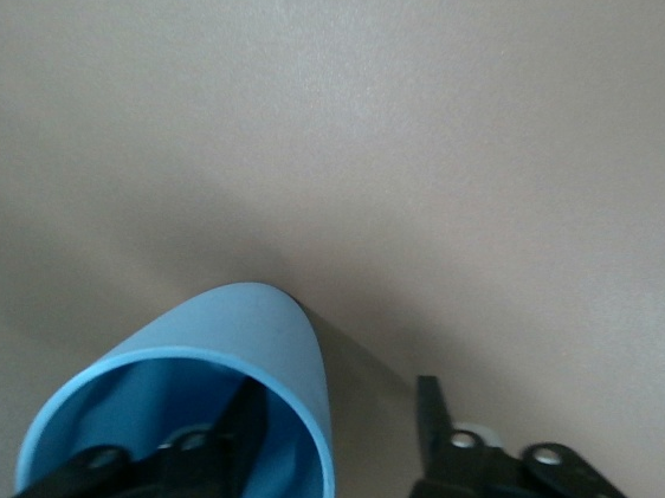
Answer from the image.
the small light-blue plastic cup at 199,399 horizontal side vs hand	Left
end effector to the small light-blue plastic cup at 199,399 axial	2.2 cm
